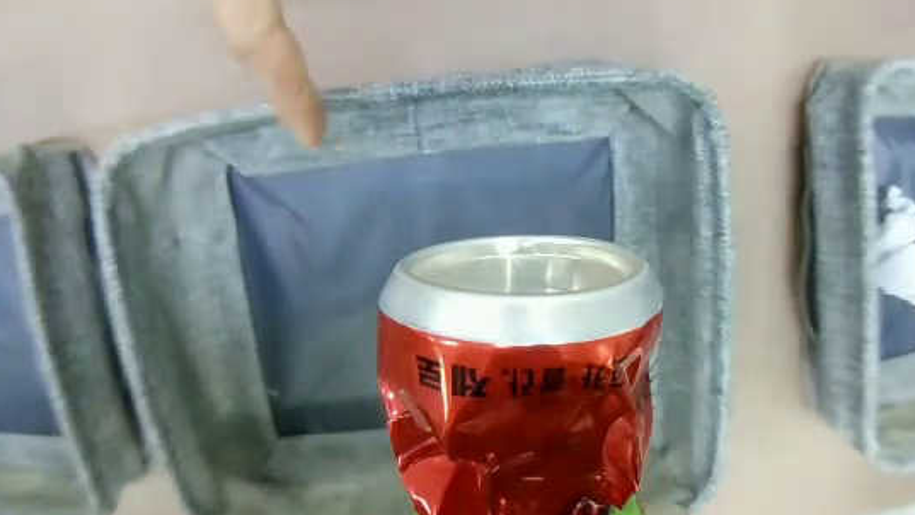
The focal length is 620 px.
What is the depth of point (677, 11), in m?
0.30
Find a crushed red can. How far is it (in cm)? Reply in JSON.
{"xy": [520, 341], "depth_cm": 10.3}
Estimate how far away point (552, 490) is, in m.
0.11
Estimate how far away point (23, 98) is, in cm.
29.7
